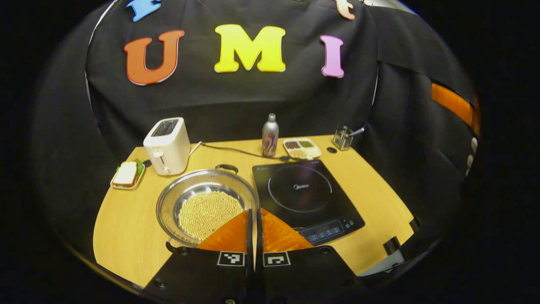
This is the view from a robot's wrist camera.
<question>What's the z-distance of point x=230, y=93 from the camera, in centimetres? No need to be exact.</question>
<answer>65 cm</answer>
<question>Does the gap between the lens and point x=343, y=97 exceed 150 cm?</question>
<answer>No</answer>
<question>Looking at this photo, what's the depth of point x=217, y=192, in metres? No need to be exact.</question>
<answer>0.43 m</answer>
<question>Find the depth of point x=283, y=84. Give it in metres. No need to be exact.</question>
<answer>0.70 m</answer>
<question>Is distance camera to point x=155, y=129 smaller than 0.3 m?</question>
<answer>No</answer>
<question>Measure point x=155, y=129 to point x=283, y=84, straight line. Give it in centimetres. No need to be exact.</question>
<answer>63 cm</answer>
